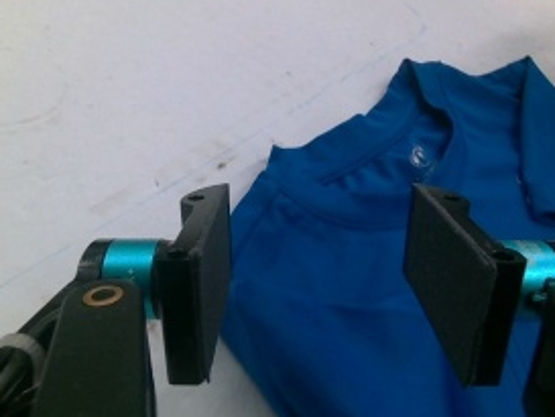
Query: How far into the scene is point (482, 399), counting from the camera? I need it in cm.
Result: 15.7cm.
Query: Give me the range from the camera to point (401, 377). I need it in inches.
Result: 6.1in.
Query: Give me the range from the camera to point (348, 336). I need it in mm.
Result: 158mm.
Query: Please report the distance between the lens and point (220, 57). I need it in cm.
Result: 24.4cm.
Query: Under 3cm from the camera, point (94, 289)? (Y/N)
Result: N.
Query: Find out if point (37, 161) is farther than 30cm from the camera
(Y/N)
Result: N.
